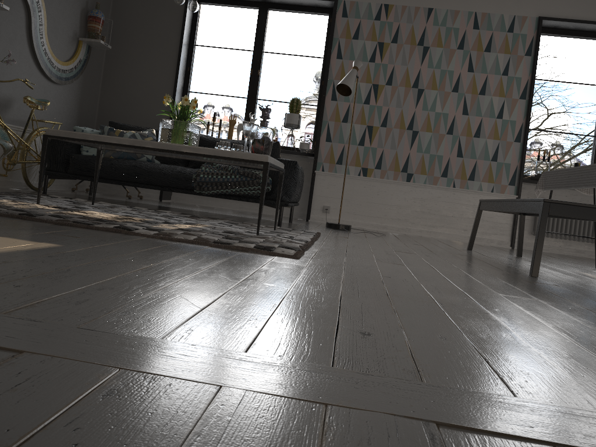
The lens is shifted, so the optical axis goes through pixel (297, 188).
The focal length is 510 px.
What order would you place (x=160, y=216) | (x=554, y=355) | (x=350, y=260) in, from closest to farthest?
(x=554, y=355) → (x=350, y=260) → (x=160, y=216)

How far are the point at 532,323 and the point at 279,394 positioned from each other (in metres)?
1.09

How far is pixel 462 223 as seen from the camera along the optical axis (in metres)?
5.83

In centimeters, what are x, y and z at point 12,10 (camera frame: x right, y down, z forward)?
(-257, -160, 464)

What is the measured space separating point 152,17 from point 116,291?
568 cm

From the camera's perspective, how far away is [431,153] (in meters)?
5.89

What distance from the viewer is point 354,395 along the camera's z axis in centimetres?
79

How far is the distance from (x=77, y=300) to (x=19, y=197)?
9.71 ft

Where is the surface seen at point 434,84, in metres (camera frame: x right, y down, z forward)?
(1.57, -1.19, 5.91)

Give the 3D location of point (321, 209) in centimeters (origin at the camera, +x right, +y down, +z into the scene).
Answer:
(27, 25, 600)

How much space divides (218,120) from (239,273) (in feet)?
121

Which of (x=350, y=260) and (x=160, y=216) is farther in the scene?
(x=160, y=216)

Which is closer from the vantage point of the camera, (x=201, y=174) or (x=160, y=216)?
(x=160, y=216)

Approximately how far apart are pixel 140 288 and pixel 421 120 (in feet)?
16.5

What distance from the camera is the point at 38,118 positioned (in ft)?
17.1

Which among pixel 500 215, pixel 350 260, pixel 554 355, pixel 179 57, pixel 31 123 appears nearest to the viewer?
pixel 554 355

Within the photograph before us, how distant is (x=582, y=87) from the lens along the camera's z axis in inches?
1388

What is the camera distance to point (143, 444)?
572 mm

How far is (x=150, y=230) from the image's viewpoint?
8.59 feet

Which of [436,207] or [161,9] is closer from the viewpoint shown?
[436,207]

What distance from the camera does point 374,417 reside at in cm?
72

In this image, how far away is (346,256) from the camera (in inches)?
108

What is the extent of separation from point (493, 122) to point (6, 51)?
5.00 meters
